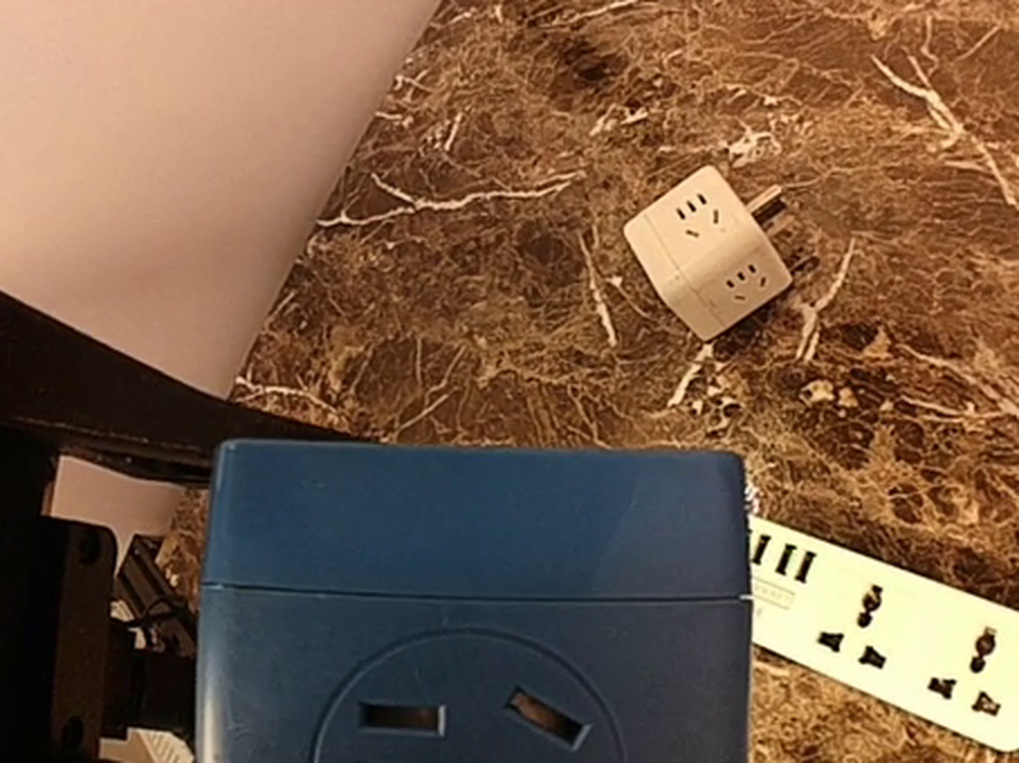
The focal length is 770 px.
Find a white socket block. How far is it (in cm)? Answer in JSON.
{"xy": [714, 268], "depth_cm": 33.6}
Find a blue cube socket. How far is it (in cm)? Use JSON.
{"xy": [474, 656], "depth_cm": 7.3}
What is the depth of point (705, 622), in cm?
7.3
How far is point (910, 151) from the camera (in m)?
0.338
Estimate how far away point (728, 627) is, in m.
0.073
